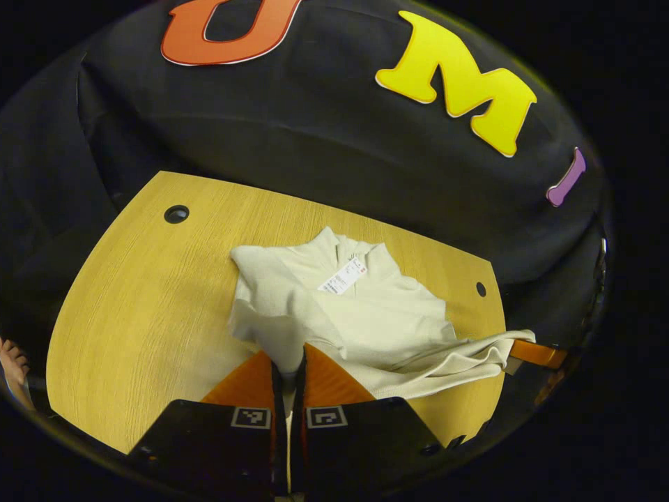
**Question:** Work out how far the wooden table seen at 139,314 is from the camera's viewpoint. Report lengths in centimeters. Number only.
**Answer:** 24.1

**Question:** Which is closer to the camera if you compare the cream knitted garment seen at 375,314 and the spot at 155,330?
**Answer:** spot at 155,330

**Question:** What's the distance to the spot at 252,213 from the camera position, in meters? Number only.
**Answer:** 0.445

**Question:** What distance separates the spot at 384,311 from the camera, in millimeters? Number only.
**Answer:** 376

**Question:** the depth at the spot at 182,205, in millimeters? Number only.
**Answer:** 398

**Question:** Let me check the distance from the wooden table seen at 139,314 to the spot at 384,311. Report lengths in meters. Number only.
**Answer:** 0.419

